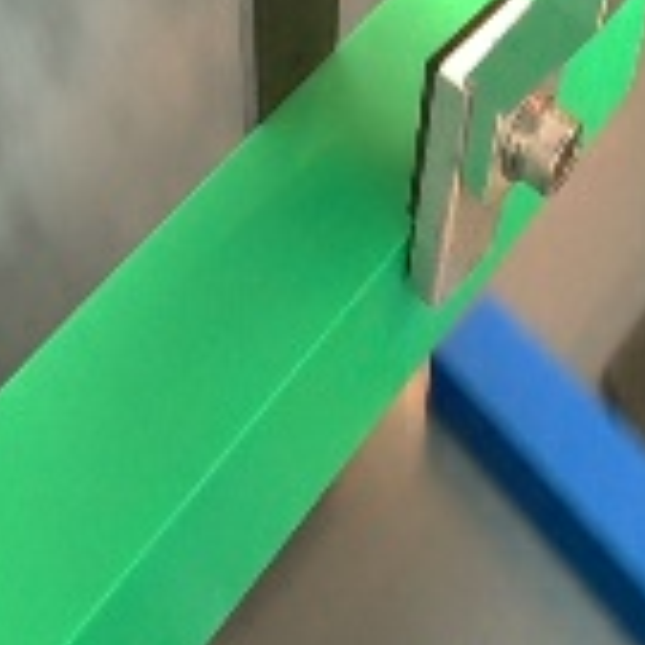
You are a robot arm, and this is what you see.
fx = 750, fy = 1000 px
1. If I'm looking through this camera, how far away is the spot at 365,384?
16.3 centimeters
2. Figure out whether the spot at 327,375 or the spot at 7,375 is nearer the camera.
the spot at 327,375
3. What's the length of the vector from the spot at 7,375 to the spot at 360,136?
23.5 centimeters
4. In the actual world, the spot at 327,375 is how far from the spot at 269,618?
20.1 centimeters
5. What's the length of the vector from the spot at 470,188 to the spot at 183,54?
27.4 centimeters
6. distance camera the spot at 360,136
16.2 centimeters
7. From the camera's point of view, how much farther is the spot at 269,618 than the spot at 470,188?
19.6 centimeters
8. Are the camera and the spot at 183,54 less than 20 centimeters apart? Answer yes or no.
no
